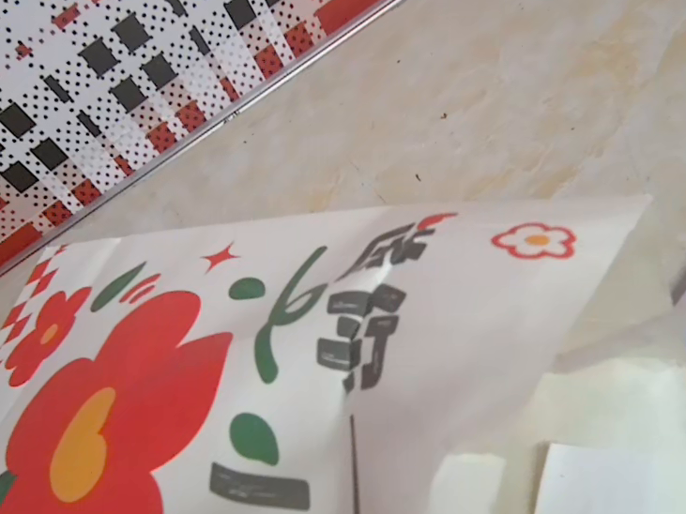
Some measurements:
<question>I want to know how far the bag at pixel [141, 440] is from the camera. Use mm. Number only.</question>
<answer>164</answer>
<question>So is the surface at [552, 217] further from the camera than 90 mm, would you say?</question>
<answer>Yes.</answer>
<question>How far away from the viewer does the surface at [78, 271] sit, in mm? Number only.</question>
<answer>280</answer>
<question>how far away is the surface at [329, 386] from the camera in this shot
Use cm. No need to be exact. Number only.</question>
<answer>13</answer>
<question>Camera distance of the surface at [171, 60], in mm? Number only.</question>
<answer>543</answer>
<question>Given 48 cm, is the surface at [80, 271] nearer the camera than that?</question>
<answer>Yes.</answer>
